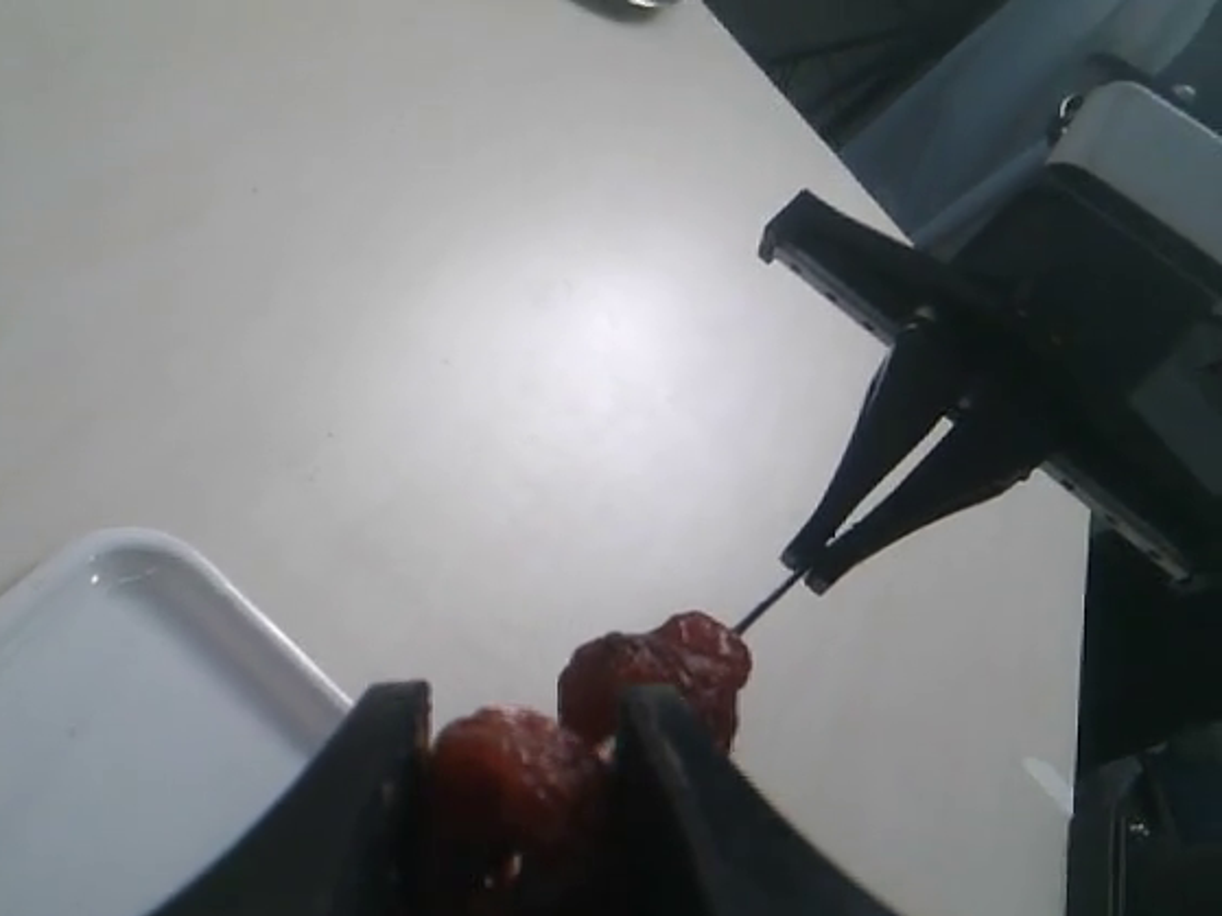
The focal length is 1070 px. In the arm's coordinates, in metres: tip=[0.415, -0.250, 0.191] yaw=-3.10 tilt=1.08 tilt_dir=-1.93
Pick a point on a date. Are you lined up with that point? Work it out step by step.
Date: at (517, 866)
Spot straight below the gripper: (533, 763)
Offset right in the image ≈ -0.008 m
Offset up in the image ≈ -0.014 m
Image right, in the arm's axes = (cos(yaw), sin(yaw)) = (cos(-3.10), sin(-3.10)) = (-0.999, -0.042)
Image up, in the arm's axes = (-sin(yaw), cos(yaw)) = (0.042, -0.999)
Move = offset right × image right + offset up × image up = -0.008 × (-0.999, -0.042) + (-0.014) × (0.042, -0.999) = (0.007, 0.014) m
Goal = tip + move = (0.415, -0.250) + (0.007, 0.014) = (0.422, -0.236) m
Distance to move = √(0.007² + 0.014²) = 0.016 m
Lined up (within 0.02 m)? 0.016 < 0.02, so yes
